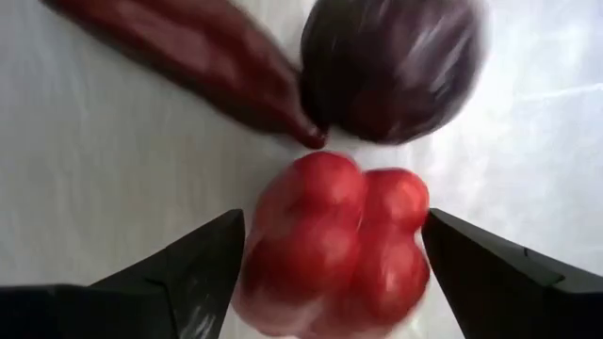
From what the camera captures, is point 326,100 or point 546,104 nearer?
point 326,100

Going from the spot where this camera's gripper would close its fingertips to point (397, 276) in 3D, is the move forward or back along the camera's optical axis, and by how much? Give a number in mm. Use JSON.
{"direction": "back", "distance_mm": 28}

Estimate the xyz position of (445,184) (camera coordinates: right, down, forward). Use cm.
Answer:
(7.3, 0.7, 15.8)

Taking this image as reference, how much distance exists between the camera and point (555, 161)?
160 millimetres

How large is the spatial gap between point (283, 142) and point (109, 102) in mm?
83

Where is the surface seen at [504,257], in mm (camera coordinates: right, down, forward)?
(45, 20, 69)

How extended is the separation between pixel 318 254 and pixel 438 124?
0.210 ft

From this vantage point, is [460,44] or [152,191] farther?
[152,191]

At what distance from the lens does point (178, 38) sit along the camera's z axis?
11.0 centimetres

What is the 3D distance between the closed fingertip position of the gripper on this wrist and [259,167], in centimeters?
5.6

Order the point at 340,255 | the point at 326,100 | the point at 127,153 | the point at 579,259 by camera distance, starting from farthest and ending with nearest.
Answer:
the point at 579,259 > the point at 127,153 > the point at 326,100 > the point at 340,255

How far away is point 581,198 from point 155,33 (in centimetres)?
22.1

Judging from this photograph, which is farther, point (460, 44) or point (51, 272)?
point (51, 272)

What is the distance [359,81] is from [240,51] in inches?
1.92

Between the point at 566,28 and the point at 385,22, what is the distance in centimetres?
12.6

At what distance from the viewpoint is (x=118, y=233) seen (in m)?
0.150

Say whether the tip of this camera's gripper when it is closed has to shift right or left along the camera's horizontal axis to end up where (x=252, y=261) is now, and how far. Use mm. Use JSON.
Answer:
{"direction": "left", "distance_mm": 26}

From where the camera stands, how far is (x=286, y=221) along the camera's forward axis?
88mm

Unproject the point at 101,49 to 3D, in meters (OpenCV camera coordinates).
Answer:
(-0.092, -0.055, 0.137)

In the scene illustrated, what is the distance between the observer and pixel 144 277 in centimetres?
6.1

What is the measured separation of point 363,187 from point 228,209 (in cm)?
8.5

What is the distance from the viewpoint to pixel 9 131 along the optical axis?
0.459 feet

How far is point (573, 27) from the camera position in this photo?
15.0 centimetres

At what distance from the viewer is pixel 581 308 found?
5.1 centimetres

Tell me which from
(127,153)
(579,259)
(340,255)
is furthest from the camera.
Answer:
(579,259)

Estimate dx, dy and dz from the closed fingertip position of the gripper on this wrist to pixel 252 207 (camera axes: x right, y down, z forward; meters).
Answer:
(-0.036, 0.000, 0.043)

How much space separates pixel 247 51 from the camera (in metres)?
0.114
